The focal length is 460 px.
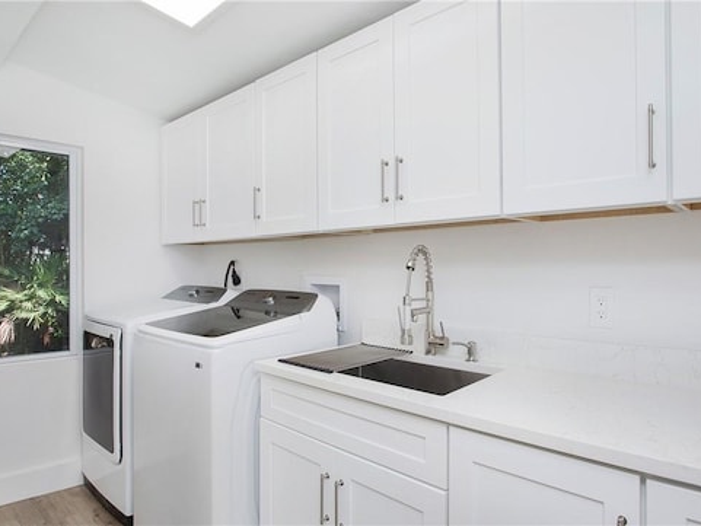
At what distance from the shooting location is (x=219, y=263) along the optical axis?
3.14 m

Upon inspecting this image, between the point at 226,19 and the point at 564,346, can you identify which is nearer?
the point at 564,346

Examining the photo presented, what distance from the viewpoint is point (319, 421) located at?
5.00ft

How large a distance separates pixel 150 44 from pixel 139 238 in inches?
48.9

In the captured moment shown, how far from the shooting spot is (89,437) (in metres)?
2.65

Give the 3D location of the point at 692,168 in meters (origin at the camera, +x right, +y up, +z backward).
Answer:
(0.81, 0.22, -1.06)

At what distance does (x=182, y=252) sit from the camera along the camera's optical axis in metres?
3.26

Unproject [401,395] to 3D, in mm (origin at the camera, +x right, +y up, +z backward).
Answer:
(146, -377, -1295)

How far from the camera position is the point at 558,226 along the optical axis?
157 cm

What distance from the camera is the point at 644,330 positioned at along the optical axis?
1.38 meters

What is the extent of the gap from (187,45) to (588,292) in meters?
2.13

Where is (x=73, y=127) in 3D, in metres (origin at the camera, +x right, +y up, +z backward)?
(-1.66, 0.81, -2.82)

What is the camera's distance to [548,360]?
1.57 meters

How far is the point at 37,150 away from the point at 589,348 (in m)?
3.06

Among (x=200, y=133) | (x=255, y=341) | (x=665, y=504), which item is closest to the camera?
(x=665, y=504)

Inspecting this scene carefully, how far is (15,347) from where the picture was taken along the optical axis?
2675 mm

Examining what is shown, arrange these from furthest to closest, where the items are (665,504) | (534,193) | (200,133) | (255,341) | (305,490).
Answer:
(200,133), (255,341), (305,490), (534,193), (665,504)

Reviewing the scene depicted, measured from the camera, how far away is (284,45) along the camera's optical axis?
2148mm

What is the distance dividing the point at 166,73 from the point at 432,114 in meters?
1.73

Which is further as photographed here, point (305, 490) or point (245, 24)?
point (245, 24)

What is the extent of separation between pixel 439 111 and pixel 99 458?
247 cm

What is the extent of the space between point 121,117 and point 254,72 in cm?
112

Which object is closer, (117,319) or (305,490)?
(305,490)
